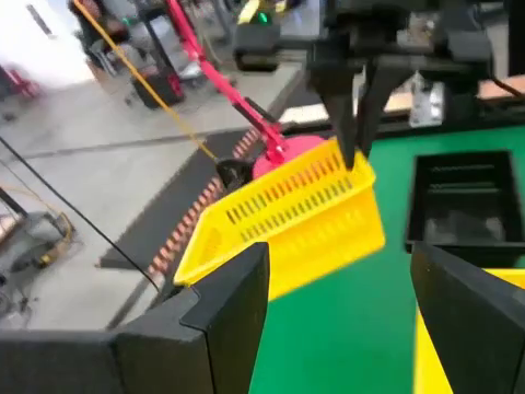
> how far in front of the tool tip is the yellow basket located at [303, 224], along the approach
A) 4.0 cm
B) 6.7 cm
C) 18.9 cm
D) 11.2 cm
D
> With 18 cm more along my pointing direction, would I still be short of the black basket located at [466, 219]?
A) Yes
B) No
A
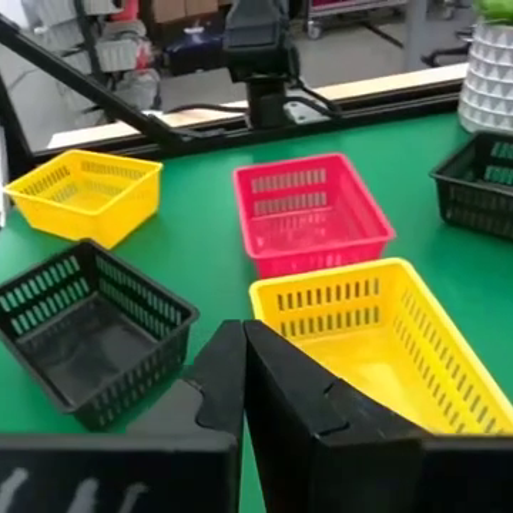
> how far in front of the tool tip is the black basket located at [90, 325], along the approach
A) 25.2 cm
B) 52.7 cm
A
